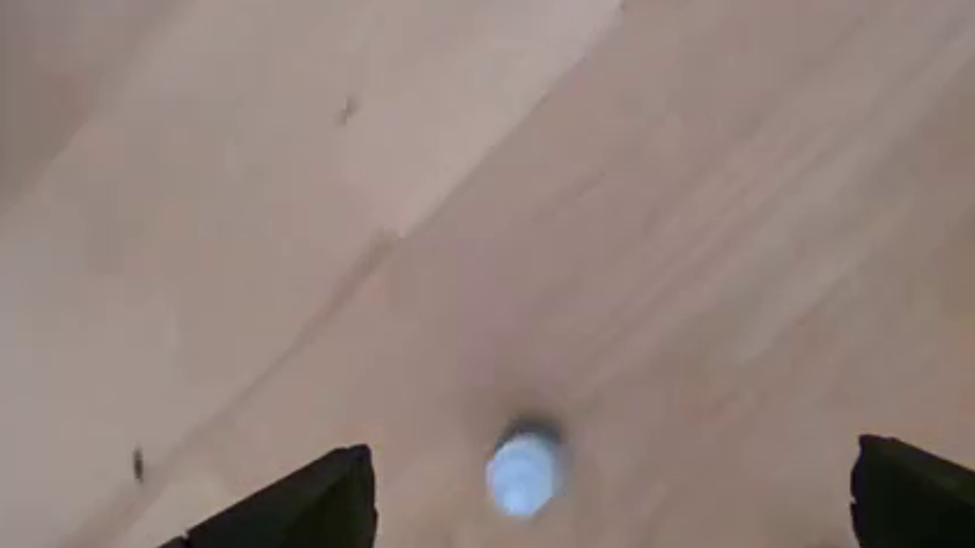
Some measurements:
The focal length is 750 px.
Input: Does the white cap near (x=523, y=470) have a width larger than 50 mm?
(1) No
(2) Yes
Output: 1
